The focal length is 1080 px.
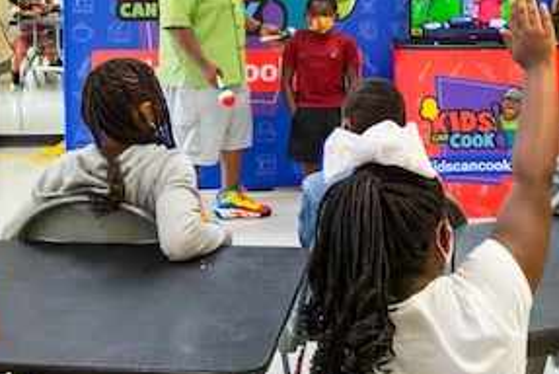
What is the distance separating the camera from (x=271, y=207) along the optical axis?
20.5 ft

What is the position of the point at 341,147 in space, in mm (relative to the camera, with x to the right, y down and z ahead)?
(113, -72, 1949)

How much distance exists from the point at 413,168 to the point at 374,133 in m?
0.09

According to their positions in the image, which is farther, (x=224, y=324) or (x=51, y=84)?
(x=51, y=84)

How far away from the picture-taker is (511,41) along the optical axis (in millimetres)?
1802

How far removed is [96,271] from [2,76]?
861cm

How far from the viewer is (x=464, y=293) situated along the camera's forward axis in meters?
1.70

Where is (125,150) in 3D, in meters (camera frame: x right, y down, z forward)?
(-0.39, -0.09, 2.77)

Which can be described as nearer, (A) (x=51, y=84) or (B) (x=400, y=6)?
(B) (x=400, y=6)

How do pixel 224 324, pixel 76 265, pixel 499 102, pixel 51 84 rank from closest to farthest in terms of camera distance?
pixel 224 324 → pixel 76 265 → pixel 499 102 → pixel 51 84

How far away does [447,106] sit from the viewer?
19.6ft

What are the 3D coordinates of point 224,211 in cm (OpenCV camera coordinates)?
(-30, 13, 603)

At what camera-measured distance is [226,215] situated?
601 cm

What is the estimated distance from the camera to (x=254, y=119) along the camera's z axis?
6499 millimetres

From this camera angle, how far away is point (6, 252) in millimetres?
2649

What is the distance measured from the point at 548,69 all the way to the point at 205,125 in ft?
13.5

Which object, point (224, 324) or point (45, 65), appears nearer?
point (224, 324)

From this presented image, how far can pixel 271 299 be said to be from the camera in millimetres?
2252

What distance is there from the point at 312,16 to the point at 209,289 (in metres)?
3.71

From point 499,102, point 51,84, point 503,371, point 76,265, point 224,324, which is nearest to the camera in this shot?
point 503,371

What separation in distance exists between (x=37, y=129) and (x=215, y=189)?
9.98 ft

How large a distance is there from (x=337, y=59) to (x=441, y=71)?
59cm

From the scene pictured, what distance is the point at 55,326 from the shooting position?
7.00ft
